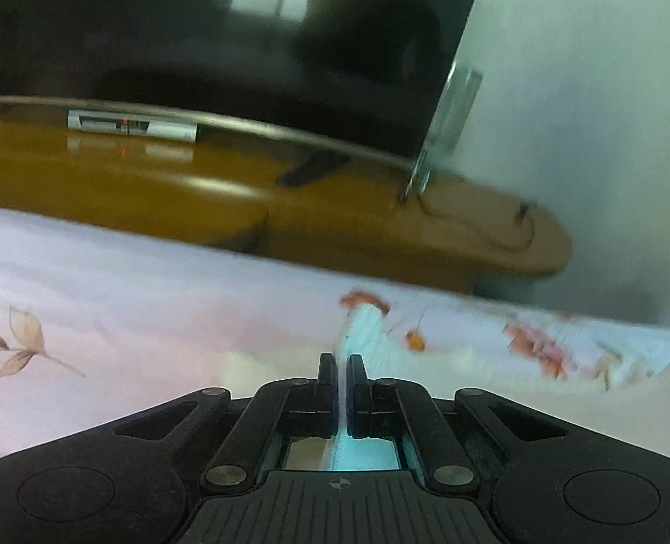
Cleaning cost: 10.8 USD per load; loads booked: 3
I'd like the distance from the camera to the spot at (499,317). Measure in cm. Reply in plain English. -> Estimated at 30 cm.
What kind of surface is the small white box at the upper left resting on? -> A shiny brown wooden surface
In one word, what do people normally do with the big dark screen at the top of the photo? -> Watch
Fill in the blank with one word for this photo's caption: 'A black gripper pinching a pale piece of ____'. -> Fabric
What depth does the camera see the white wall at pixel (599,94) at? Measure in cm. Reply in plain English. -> Depth: 80 cm.
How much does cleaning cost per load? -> Cleaning costs 10.8 USD per load.
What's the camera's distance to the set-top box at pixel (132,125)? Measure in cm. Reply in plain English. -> Close to 59 cm.
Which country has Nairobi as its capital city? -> Kenya, in East Africa
